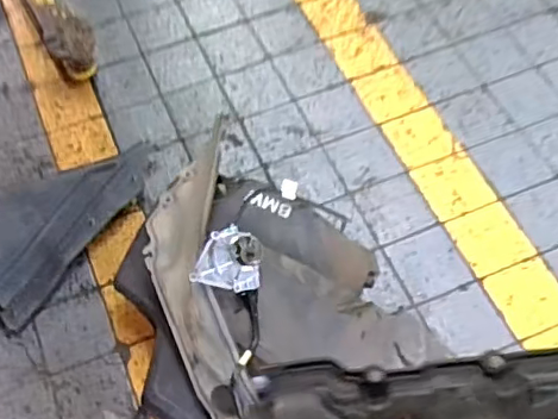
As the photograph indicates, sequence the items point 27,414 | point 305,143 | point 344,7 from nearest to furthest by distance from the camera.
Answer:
point 27,414
point 305,143
point 344,7

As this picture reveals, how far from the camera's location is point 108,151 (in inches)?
61.83

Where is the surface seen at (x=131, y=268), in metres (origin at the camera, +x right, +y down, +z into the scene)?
(-0.284, 0.113, 1.278)

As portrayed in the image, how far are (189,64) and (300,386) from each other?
1244 mm

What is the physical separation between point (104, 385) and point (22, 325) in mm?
220

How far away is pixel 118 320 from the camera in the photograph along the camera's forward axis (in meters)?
1.37

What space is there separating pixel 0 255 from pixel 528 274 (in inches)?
43.55

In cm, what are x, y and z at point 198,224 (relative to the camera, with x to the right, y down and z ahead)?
(-15.4, 2.8, 126.7)

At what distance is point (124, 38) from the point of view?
172.1cm

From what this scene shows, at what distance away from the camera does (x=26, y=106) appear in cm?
163.2

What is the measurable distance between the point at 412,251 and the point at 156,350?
586 mm

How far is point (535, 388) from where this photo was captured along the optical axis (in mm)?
527

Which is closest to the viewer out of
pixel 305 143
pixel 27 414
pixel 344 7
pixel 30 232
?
pixel 27 414

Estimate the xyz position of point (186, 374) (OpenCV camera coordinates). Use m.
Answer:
(-0.170, 0.302, 1.218)

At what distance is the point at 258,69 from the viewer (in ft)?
5.50

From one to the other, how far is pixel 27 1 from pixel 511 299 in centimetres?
134.3

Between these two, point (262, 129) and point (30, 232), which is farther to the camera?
point (262, 129)

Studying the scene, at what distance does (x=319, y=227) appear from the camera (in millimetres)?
1448

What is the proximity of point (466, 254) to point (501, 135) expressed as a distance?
31.4cm

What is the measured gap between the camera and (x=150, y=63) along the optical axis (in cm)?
168.7

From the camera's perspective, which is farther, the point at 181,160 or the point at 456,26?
the point at 456,26

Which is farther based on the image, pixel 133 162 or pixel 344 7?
pixel 344 7

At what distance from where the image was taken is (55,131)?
160.1 cm
